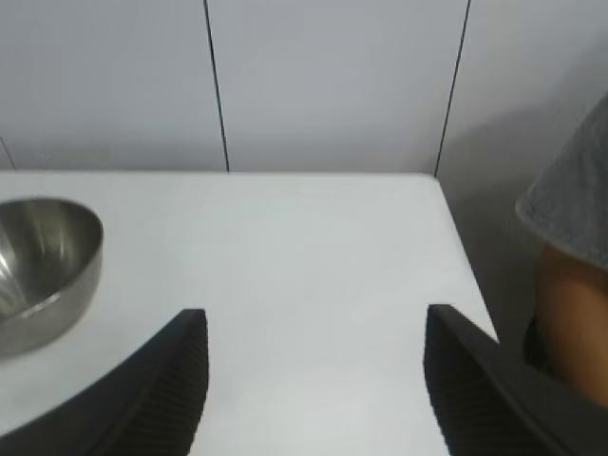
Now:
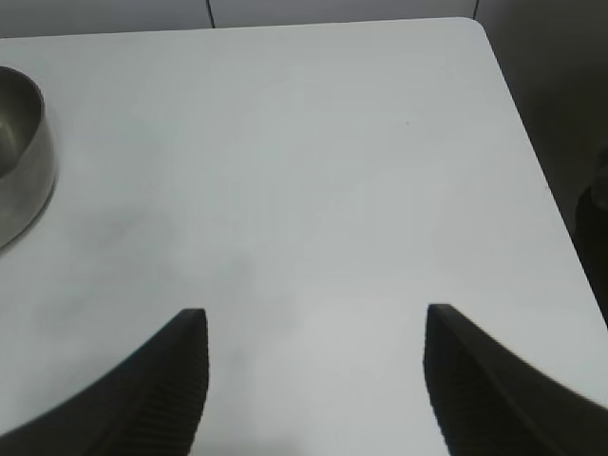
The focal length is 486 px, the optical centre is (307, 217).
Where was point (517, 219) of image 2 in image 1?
hidden
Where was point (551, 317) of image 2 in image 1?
hidden
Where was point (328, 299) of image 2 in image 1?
[305, 381]
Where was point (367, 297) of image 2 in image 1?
[336, 380]
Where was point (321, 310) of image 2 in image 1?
[299, 389]
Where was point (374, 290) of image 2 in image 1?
[342, 374]
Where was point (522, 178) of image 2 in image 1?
[463, 288]
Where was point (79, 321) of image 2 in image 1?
hidden
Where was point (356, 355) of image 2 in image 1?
[325, 427]
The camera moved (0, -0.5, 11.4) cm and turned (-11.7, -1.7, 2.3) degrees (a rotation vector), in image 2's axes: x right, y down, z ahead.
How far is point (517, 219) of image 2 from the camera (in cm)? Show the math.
In image 1: hidden, so can't triangulate
Estimated depth: about 42.4 cm
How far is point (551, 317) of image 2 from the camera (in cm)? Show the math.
In image 1: hidden, so can't triangulate
Estimated depth: about 36.5 cm
